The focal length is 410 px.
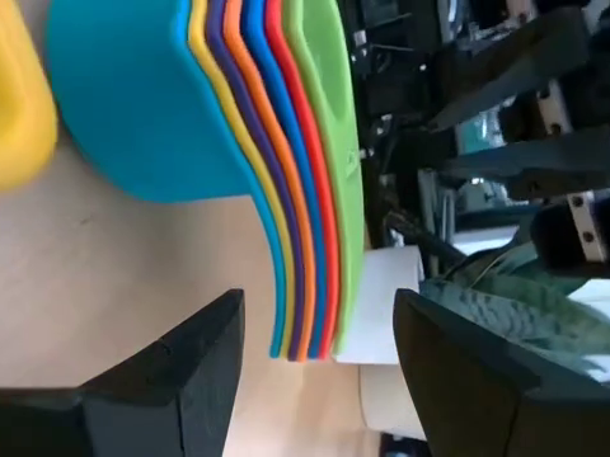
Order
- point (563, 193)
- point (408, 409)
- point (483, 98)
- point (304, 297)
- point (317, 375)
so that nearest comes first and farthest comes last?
point (304, 297)
point (483, 98)
point (563, 193)
point (317, 375)
point (408, 409)

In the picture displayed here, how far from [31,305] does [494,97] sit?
0.217 metres

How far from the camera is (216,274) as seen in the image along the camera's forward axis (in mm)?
180

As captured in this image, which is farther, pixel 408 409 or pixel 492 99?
pixel 408 409

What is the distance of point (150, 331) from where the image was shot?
137 mm

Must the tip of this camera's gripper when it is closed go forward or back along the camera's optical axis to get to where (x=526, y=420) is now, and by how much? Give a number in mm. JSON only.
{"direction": "back", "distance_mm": 51}

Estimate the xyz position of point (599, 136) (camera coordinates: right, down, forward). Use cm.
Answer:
(14.2, -4.4, 20.7)

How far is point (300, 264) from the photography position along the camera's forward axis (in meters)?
0.115

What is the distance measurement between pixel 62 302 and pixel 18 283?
0.045 ft

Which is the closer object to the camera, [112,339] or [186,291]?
[112,339]

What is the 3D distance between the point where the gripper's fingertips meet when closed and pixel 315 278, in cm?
0.9

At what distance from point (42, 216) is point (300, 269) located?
0.230 feet

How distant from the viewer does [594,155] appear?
209mm

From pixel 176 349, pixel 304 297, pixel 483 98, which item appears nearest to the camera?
pixel 176 349

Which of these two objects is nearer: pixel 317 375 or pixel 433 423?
pixel 433 423

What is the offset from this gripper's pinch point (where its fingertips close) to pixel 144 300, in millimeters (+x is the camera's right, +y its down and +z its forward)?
(-58, 4, 26)

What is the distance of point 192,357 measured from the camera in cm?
6.7

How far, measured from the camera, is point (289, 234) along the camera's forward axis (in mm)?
111

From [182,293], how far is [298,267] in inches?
2.45

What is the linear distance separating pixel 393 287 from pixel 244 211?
5.53 inches

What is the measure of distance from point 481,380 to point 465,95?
0.176 m

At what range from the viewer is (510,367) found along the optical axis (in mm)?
67

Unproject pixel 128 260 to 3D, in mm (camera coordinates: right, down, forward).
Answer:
(-58, 11, 131)

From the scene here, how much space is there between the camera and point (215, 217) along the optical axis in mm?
183

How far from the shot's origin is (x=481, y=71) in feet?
0.708

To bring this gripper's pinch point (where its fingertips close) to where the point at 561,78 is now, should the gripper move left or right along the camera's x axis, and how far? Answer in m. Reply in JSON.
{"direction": "right", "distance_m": 0.129}

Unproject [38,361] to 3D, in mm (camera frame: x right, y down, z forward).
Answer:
(-67, 33, 98)
